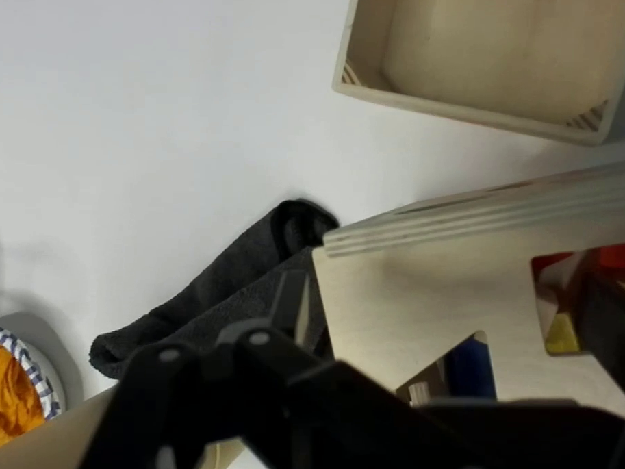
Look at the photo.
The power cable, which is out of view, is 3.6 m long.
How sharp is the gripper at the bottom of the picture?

The gripper looks blurry and out of focus.

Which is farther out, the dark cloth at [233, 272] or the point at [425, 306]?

It's the dark cloth.

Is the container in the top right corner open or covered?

Open

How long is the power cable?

3.6 m

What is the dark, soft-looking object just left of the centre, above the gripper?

A black cloth

